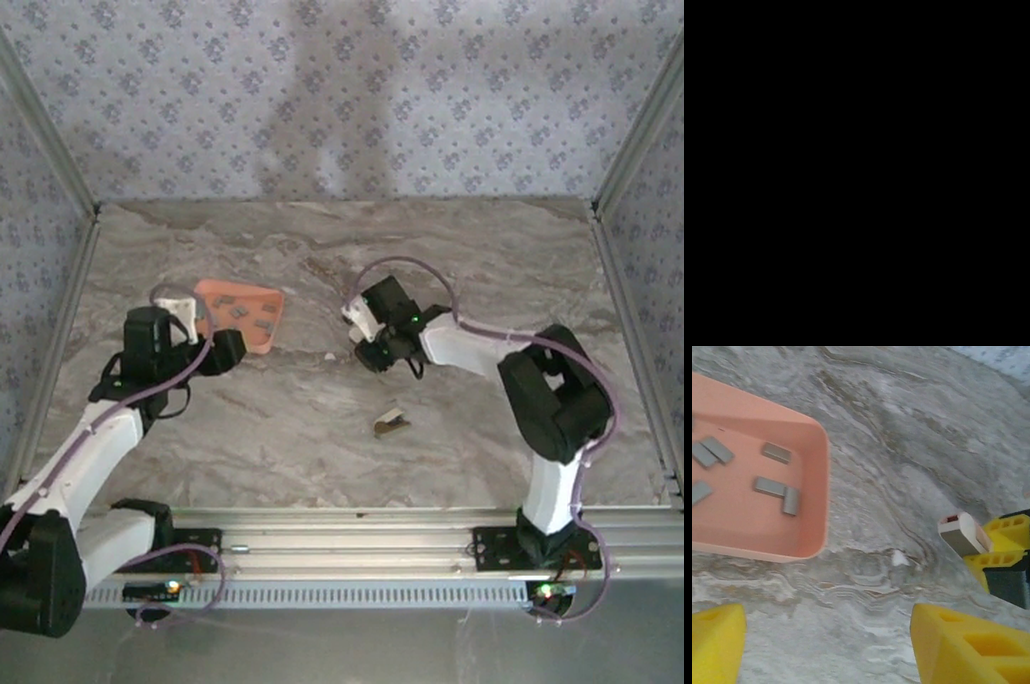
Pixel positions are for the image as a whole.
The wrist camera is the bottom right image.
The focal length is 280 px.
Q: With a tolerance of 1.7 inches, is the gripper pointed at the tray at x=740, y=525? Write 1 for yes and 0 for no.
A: 0
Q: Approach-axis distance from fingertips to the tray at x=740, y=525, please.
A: 5.2 inches
